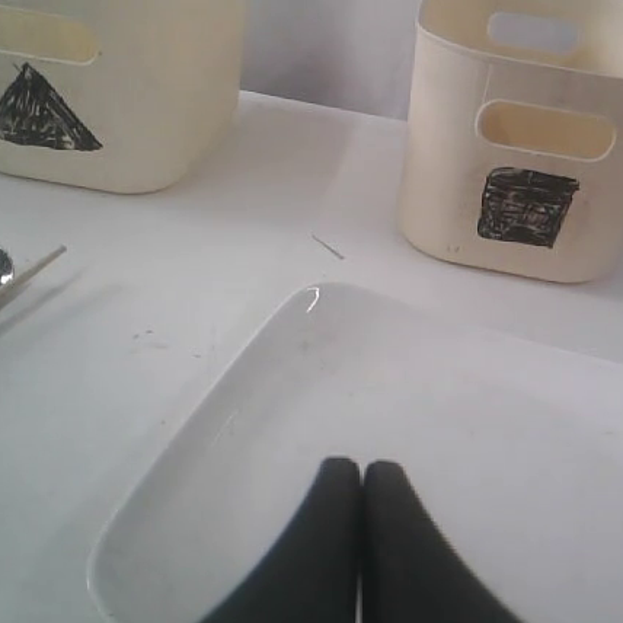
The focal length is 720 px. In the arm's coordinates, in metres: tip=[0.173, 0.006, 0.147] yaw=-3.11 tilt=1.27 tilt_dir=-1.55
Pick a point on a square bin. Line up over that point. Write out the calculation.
Square bin: pixel (539, 143)
Going straight down, the gripper lands: below the picture
Offset right in the picture ~ 0.119 m
Offset up in the picture ~ 0.350 m
Picture right, in the arm's axes = (cos(yaw), sin(yaw)) = (cos(-3.11), sin(-3.11)) = (-1.000, -0.032)
Picture up, in the arm's axes = (-sin(yaw), cos(yaw)) = (0.032, -1.000)
Move = offset right * picture right + offset up * picture up = 0.119 * (-1.000, -0.032) + 0.350 * (0.032, -1.000) = (-0.108, -0.354) m
Target = tip + move = (0.173, 0.006) + (-0.108, -0.354) = (0.065, -0.348) m
Distance to move = sqrt((-0.108)**2 + (-0.354)**2) = 0.370 m
Lined up before moving (within 0.02 m)? 0.370 >= 0.02, so no
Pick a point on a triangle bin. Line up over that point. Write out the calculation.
Triangle bin: pixel (104, 85)
Going straight down, the gripper lands: below the picture
Offset right in the picture ~ -0.163 m
Offset up in the picture ~ 0.393 m
Picture right, in the arm's axes = (cos(yaw), sin(yaw)) = (cos(-3.11), sin(-3.11)) = (-1.000, -0.032)
Picture up, in the arm's axes = (-sin(yaw), cos(yaw)) = (0.032, -1.000)
Move = offset right * picture right + offset up * picture up = -0.163 * (-1.000, -0.032) + 0.393 * (0.032, -1.000) = (0.176, -0.388) m
Target = tip + move = (0.173, 0.006) + (0.176, -0.388) = (0.349, -0.382) m
Distance to move = sqrt(0.176**2 + (-0.388)**2) = 0.426 m
Lined up before moving (within 0.02 m)? 0.426 >= 0.02, so no
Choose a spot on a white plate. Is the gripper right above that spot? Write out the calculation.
White plate: pixel (510, 435)
Going straight down, the gripper lands: below the picture
Offset right in the picture ~ 0.091 m
Offset up in the picture ~ 0.180 m
Picture right, in the arm's axes = (cos(yaw), sin(yaw)) = (cos(-3.11), sin(-3.11)) = (-1.000, -0.032)
Picture up, in the arm's axes = (-sin(yaw), cos(yaw)) = (0.032, -1.000)
Move = offset right * picture right + offset up * picture up = 0.091 * (-1.000, -0.032) + 0.180 * (0.032, -1.000) = (-0.085, -0.183) m
Target = tip + move = (0.173, 0.006) + (-0.085, -0.183) = (0.088, -0.177) m
Distance to move = sqrt((-0.085)**2 + (-0.183)**2) = 0.202 m
Lined up (within 0.02 m)? 0.202 >= 0.02, so no
